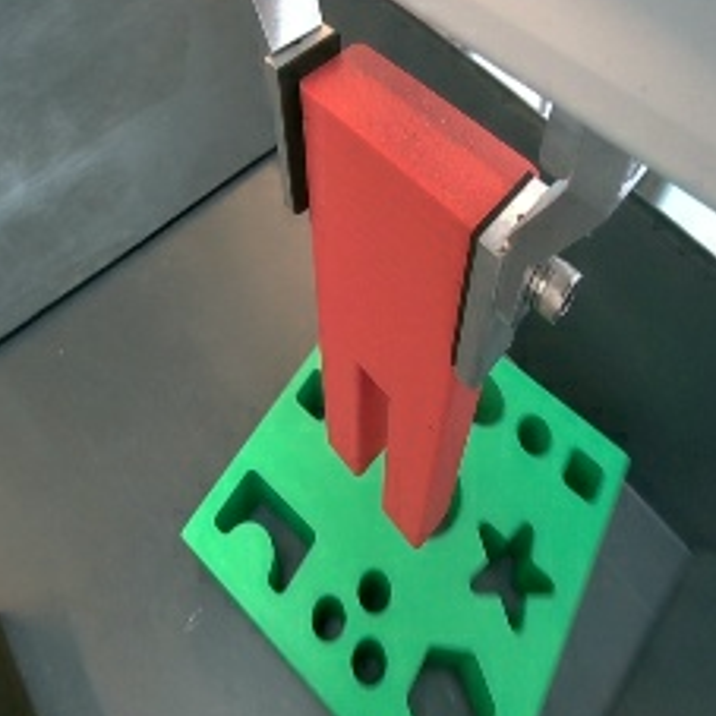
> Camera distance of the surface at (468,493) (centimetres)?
That's 35 centimetres.
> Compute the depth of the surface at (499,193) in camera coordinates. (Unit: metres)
0.11 metres.
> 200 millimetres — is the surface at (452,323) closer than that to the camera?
Yes
